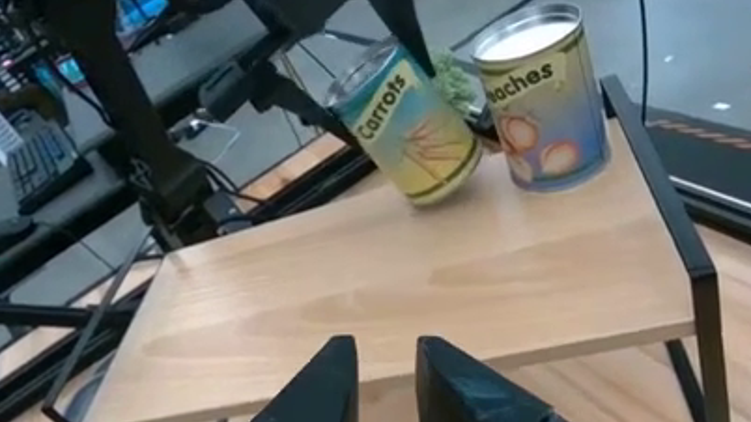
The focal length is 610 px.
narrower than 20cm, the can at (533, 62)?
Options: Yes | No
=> Yes
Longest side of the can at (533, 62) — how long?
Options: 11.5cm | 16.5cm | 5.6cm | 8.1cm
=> 11.5cm
